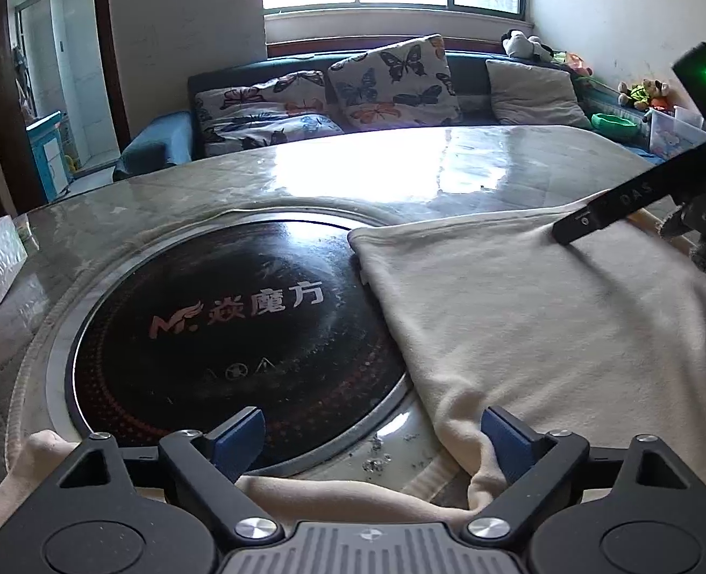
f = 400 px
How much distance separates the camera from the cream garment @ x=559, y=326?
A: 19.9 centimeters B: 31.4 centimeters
A
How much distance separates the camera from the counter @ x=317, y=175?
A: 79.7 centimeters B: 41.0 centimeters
B
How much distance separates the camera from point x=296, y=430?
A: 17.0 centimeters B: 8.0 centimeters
A
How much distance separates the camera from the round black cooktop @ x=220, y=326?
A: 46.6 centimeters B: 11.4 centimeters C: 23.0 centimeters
C
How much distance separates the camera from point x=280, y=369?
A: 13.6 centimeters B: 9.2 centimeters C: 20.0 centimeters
C
